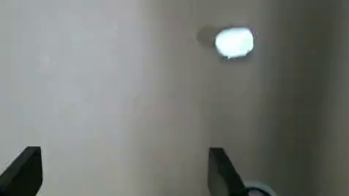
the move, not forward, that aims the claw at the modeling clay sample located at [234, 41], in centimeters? 12.8 centimetres to the right, then 4.6 centimetres up
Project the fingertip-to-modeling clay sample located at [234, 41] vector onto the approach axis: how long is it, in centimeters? 23.3 centimetres
